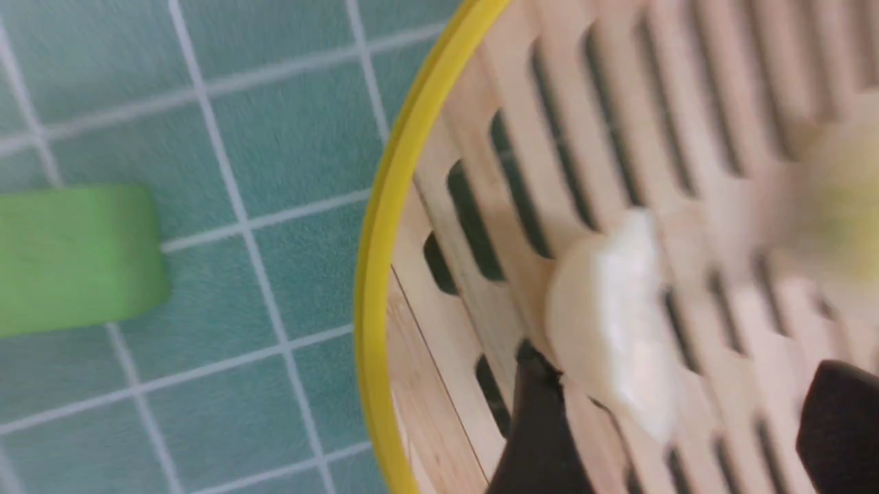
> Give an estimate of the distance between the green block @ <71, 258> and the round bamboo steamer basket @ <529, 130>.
12.3 cm.
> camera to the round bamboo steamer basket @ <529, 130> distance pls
16.8 cm.
